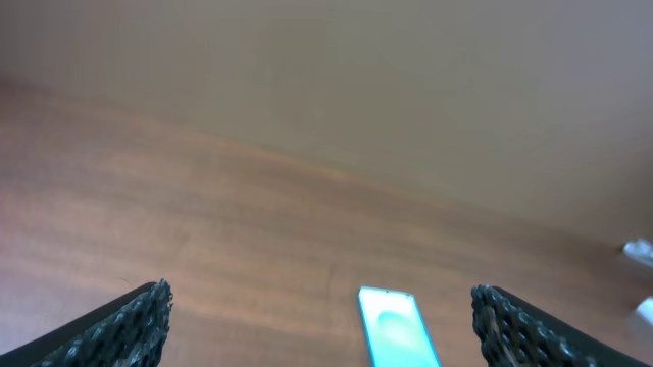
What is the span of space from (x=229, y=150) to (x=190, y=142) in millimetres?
64

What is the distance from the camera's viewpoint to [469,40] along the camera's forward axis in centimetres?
53.9

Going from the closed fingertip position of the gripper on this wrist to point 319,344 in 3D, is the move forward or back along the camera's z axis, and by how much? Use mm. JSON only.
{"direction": "forward", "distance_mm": 202}

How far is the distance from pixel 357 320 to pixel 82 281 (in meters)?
0.251

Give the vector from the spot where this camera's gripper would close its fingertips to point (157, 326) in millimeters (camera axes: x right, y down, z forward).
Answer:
(-48, 8, 0)

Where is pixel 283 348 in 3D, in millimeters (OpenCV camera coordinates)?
(-38, 141, 283)

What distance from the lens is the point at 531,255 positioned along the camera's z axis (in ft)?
1.905

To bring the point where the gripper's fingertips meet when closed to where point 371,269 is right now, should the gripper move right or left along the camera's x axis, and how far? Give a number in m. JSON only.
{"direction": "right", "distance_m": 0.056}

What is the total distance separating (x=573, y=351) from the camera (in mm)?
63

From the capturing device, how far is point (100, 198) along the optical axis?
37.2cm

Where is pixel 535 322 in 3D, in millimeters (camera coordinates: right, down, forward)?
(47, 31, 74)

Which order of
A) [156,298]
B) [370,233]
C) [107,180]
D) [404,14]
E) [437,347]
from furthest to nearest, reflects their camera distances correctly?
[404,14], [370,233], [107,180], [437,347], [156,298]

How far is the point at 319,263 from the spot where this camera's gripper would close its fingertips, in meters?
0.301

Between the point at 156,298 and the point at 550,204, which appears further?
the point at 550,204

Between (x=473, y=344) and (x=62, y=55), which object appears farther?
(x=62, y=55)

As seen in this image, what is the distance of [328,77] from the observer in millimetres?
566

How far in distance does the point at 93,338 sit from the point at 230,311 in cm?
24.6

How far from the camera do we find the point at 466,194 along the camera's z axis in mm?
679

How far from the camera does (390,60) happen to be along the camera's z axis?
553mm

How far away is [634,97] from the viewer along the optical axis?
1.924ft

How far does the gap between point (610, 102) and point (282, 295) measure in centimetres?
66.6

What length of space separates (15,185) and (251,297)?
0.925ft

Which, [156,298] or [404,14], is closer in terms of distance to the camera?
[156,298]

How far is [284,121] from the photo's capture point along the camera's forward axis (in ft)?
1.981

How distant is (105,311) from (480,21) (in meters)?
0.612

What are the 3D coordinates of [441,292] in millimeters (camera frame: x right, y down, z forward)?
(143, 136, 415)

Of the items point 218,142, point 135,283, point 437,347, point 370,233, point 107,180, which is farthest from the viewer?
point 218,142
